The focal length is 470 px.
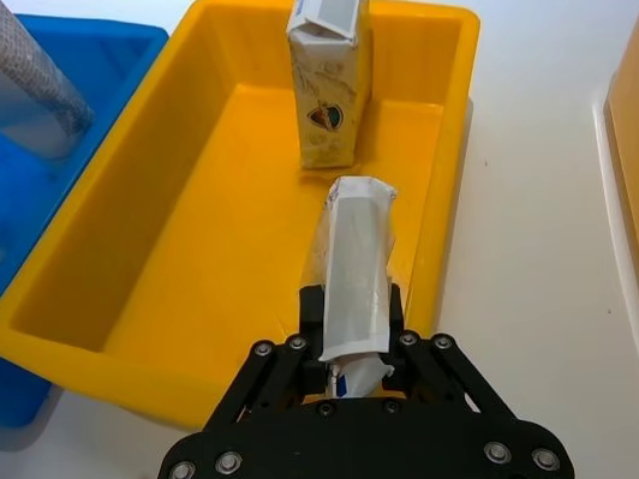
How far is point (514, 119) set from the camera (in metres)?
0.31

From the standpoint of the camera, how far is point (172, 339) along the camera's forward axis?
0.26 m

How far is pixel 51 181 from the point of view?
1.050 feet

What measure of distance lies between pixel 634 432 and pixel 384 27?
25.4 cm

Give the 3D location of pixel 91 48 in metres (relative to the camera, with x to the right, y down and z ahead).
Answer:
(-0.144, -0.121, 0.297)

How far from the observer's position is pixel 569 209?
0.899ft

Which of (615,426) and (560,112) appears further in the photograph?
(560,112)

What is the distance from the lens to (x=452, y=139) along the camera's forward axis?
224mm

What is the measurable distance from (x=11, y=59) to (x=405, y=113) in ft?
0.75

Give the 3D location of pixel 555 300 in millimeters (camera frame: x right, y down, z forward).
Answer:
(127, 33, 250)

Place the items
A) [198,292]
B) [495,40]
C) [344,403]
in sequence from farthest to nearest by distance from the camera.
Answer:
[495,40] → [198,292] → [344,403]

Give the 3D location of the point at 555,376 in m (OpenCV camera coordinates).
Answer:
(0.118, 0.068, 0.232)

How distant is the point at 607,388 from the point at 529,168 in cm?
13.4

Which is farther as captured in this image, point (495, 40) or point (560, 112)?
point (495, 40)

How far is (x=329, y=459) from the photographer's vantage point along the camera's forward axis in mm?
106

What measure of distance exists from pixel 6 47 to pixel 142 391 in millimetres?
182

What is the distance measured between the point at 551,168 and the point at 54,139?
0.986ft

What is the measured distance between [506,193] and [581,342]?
9.5 cm

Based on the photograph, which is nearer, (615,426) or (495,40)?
(615,426)

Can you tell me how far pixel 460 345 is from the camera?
9.63 inches

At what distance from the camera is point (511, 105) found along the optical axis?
317 millimetres

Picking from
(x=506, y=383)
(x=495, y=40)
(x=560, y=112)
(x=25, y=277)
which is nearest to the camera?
(x=25, y=277)

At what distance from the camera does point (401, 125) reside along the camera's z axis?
0.32m
